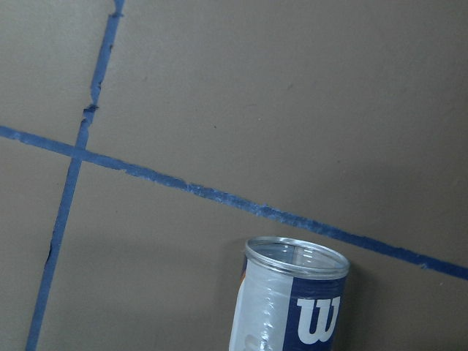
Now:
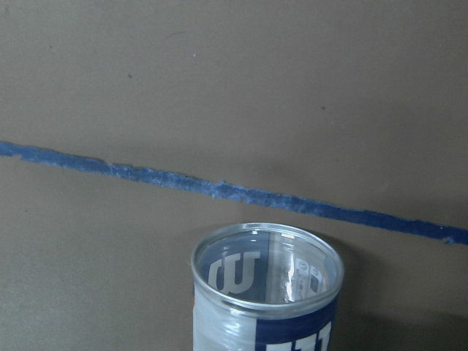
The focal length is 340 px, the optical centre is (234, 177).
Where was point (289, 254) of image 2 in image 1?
[308, 262]
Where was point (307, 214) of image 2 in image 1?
[323, 235]
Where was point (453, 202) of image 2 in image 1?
[425, 237]
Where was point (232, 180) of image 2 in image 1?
[272, 204]
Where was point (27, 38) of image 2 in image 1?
[154, 96]
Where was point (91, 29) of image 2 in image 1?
[196, 96]
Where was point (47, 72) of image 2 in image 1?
[161, 118]
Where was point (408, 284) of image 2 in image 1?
[395, 300]
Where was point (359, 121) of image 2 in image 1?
[362, 172]
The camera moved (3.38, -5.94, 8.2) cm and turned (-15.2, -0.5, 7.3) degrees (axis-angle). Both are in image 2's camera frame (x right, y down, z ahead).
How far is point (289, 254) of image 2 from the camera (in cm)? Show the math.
Same point in image 1: (308, 262)
Lens distortion: small
Without the rotation = (308, 262) rotated by (15.2, 0.5, -7.3) degrees = (313, 160)
Parallax in y = 160 - 254 = -94 px
Pixels from centre = 160 - 177 = -17 px
Depth = (focal length * move down - pixels from centre * move ahead) / parallax = (340 * (-5.94) - (-17) * 8.2) / (-94) = (-2019.6 - (-139.4)) / (-94) = -1880.2 / (-94) = 20.0 cm
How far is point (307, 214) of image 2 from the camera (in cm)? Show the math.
Same point in image 1: (323, 235)
Lens distortion: small
Without the rotation = (323, 235) rotated by (15.2, 0.5, -7.3) degrees = (327, 132)
Parallax in y = 132 - 214 = -82 px
Pixels from centre = 132 - 177 = -45 px
Depth = (focal length * move down - pixels from centre * move ahead) / parallax = (340 * (-5.94) - (-45) * 8.2) / (-82) = (-2019.6 - (-369)) / (-82) = -1650.6 / (-82) = 20.1 cm
